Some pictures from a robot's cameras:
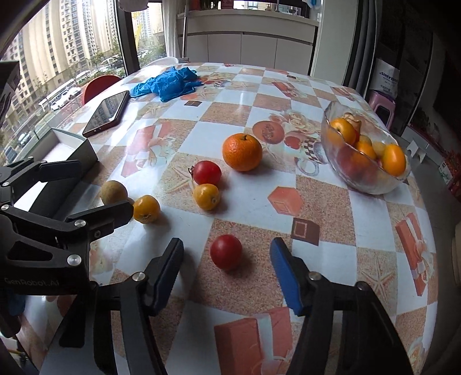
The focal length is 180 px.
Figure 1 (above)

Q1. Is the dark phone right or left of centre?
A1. left

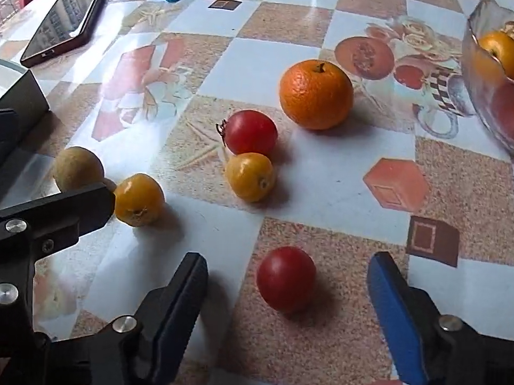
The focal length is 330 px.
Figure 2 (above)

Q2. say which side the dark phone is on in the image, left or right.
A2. left

